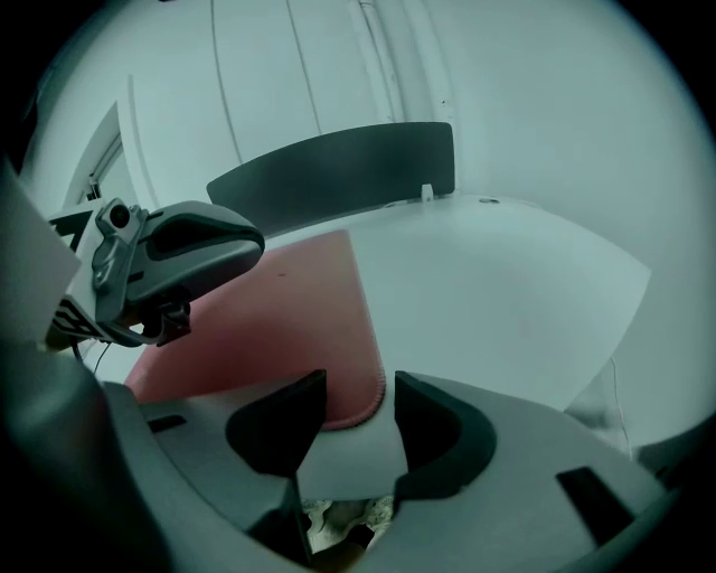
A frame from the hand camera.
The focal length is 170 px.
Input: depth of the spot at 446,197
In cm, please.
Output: 52 centimetres
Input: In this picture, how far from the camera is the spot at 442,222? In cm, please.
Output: 36 centimetres
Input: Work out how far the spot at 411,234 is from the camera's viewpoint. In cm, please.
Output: 33 centimetres
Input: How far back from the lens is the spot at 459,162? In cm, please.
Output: 46 centimetres
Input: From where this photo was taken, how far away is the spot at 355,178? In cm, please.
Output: 45 centimetres
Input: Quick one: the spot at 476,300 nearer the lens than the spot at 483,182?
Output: yep
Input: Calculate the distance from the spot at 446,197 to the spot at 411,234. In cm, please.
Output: 35 centimetres
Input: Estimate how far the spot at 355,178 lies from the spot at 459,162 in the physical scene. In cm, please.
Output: 39 centimetres
